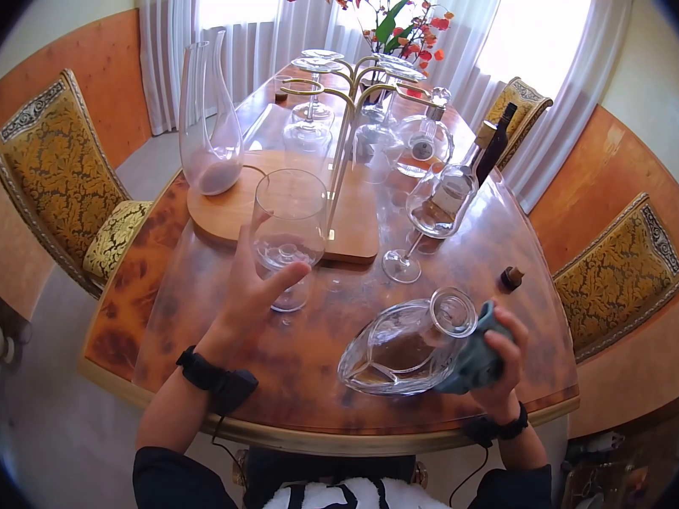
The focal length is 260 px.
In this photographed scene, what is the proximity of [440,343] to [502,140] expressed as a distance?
61.1 centimetres

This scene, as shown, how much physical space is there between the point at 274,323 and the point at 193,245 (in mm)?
243

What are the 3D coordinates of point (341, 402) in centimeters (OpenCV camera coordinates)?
(0.3, 20.4, 32.0)

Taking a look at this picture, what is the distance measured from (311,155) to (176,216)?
0.327 m

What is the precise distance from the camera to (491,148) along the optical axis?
587 mm

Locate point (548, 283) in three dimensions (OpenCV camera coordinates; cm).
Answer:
(54.8, 7.6, 52.3)

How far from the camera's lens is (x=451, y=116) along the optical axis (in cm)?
112.9

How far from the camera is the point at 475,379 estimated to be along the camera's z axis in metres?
0.223

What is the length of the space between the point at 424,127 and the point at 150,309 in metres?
0.692

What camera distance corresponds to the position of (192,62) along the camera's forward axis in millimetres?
1512

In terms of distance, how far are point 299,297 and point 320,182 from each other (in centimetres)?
25.0

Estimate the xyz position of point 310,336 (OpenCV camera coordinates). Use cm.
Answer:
(-4.4, 12.2, 37.4)

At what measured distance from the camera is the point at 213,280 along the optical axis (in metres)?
0.410

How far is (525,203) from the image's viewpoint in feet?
6.508

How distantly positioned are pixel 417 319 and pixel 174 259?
41.7 cm

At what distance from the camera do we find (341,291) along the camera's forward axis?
430 mm

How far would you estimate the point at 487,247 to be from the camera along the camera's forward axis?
1.827ft

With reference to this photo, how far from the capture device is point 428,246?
0.516m
